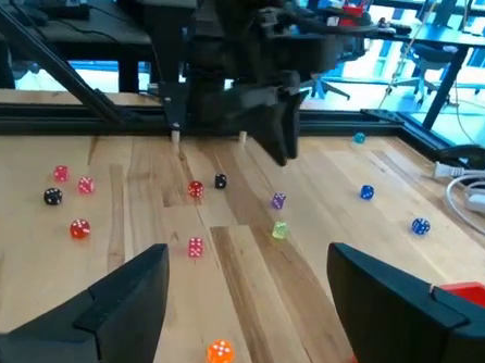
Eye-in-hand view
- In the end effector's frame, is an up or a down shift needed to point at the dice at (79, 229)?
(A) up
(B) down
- B
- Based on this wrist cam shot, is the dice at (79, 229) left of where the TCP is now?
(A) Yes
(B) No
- A
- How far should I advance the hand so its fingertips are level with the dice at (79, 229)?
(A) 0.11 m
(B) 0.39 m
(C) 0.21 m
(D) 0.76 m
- C
